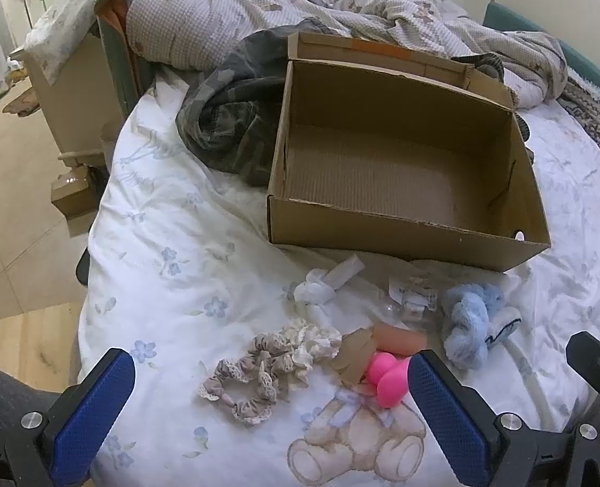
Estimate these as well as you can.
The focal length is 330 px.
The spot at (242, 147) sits 37.2 centimetres from the camera.
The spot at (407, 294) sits 29.6 centimetres from the camera.
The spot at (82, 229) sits 86.8 centimetres from the camera.
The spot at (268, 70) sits 45.8 centimetres from the camera.
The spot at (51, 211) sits 90.9 centimetres from the camera.
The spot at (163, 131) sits 42.5 centimetres from the camera.
